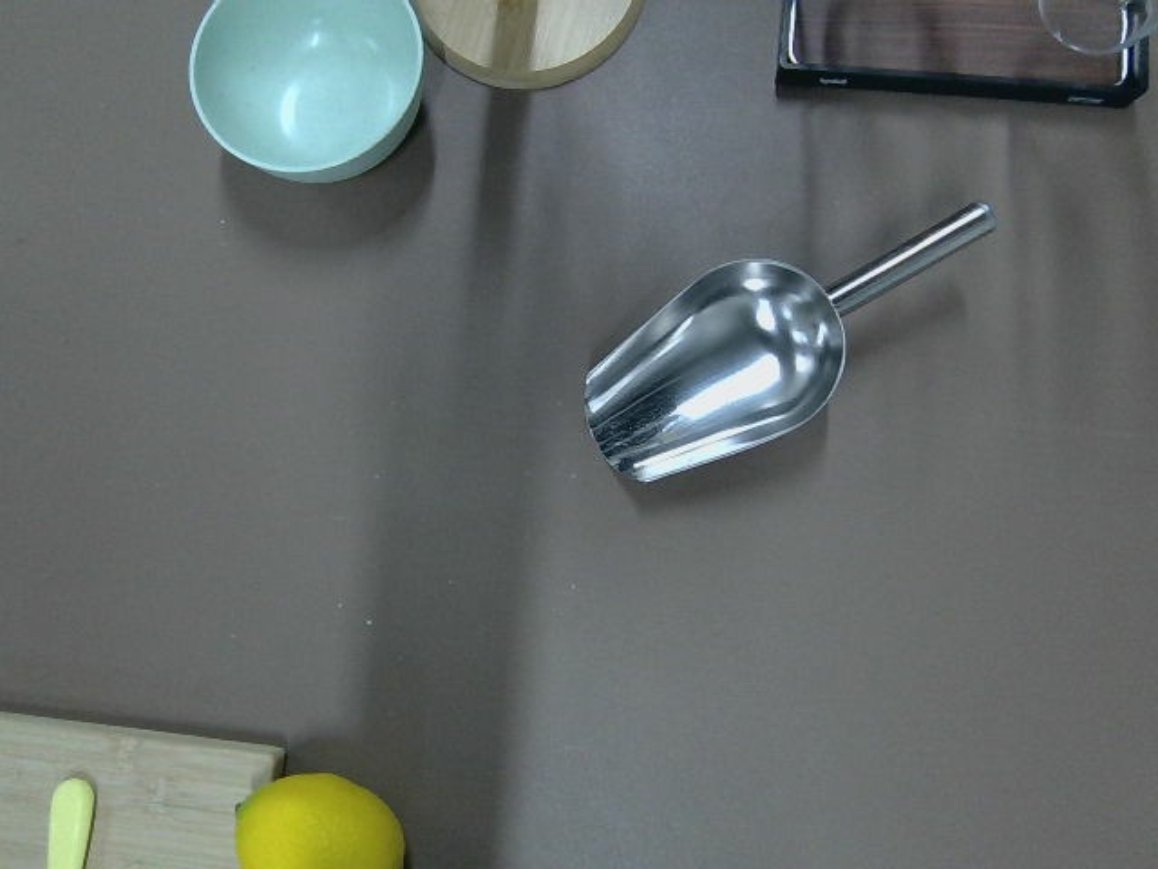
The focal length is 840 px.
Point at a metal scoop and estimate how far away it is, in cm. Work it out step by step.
Position in the image: (737, 361)
Edge pixels: (761, 260), (829, 397)
Size in the image = sqrt((829 - 761)^2 + (397 - 260)^2) = 153 px
Actual size: about 8.3 cm
Distance = focal length * actual size / size in the image = 840 * 8.3 / 153 = 45.6 cm
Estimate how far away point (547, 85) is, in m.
0.518
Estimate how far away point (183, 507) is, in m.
0.494
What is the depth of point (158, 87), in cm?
53.6
